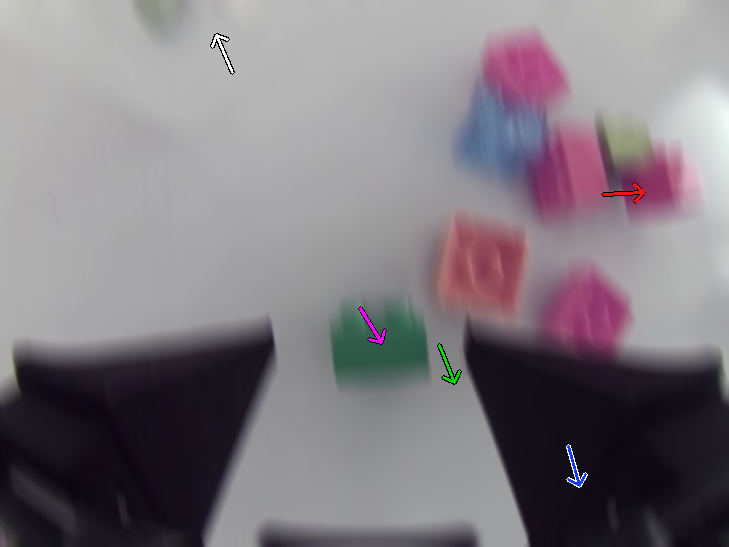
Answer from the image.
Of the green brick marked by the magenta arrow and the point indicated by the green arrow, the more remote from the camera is the point indicated by the green arrow.
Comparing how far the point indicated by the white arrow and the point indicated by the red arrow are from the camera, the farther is the point indicated by the white arrow.
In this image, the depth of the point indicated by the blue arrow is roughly 4.7 cm.
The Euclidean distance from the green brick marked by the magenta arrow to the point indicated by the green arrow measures 5.6 cm.
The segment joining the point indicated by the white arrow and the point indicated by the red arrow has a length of 23.8 cm.
